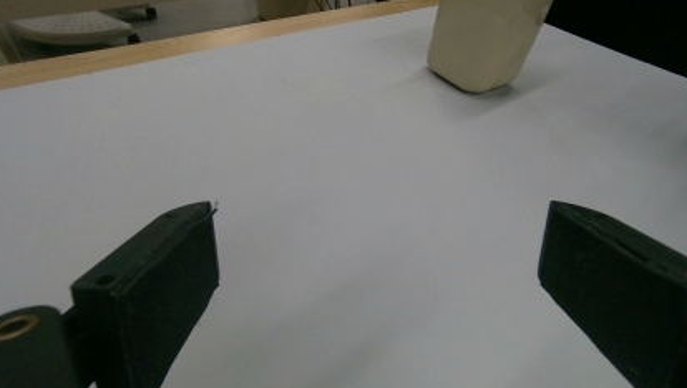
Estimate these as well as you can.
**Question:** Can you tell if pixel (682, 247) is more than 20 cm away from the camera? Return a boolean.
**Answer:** true

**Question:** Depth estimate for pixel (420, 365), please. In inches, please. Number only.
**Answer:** 6.8

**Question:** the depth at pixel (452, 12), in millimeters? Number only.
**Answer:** 336

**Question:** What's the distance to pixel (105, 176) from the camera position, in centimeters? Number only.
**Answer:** 24.0

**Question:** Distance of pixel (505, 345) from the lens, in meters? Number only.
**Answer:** 0.184

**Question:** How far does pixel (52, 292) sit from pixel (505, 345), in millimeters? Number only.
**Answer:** 233

